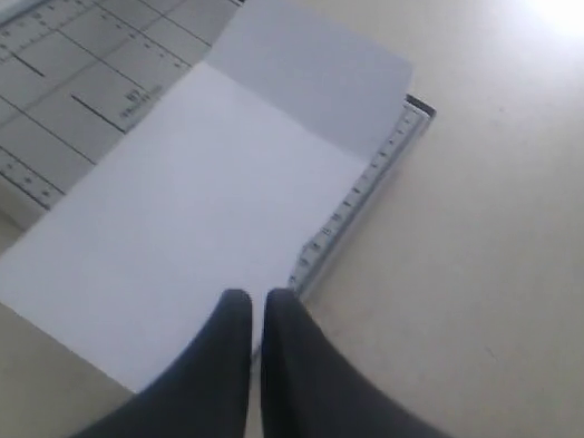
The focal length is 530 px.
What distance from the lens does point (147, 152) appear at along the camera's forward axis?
0.807 feet

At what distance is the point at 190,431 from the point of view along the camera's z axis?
0.06 m

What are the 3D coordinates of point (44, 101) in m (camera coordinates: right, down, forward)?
(-0.118, -0.056, 0.249)

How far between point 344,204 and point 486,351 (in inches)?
4.00

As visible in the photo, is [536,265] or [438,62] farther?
[438,62]

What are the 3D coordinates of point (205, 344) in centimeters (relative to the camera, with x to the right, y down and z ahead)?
(-1.4, 2.1, 8.9)

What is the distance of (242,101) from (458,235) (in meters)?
0.14

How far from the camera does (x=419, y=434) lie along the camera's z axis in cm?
6.5

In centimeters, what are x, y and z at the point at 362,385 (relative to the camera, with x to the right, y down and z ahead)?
(1.0, 2.4, 7.9)

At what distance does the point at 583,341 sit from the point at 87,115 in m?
0.27

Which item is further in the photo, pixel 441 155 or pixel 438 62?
pixel 438 62

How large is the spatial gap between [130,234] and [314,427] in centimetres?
17.2

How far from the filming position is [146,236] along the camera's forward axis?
0.22 meters

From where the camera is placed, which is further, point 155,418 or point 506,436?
point 506,436

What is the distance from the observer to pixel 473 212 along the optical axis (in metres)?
0.32

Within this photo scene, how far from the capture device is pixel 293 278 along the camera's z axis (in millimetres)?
227

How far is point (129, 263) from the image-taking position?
0.21m

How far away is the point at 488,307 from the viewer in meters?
0.29

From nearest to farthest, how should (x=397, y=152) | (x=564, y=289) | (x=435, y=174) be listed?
(x=397, y=152)
(x=564, y=289)
(x=435, y=174)

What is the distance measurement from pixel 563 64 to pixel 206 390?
0.42 metres

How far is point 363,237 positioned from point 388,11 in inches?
7.93

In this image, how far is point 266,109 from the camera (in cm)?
27.6

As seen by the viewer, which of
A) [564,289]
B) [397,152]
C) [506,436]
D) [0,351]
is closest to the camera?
[0,351]
